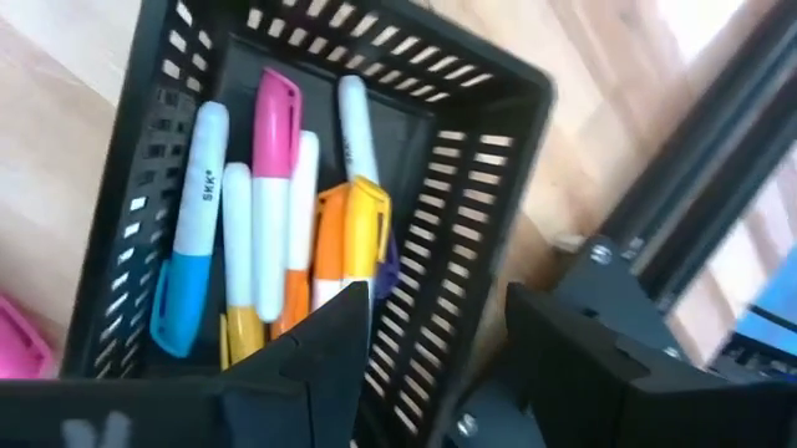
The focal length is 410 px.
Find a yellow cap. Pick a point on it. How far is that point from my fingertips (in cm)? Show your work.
Where the fingertips would meet: at (441, 295), depth ≈ 10.9 cm
Yellow cap: at (366, 228), depth ≈ 15.3 cm
Ahead = object depth - fingertip depth = 15.3 - 10.9 = 4.4 cm
Right of the fingertips ≈ -2.4 cm
Down from the fingertips ≈ -1.8 cm
Total distance = √(ahead² + right² + down²) = √(4.4² + (-2.4)² + (-1.8)²) = 5.3 cm
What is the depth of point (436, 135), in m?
0.172
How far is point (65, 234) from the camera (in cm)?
13.3
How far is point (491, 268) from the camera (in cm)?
13.9
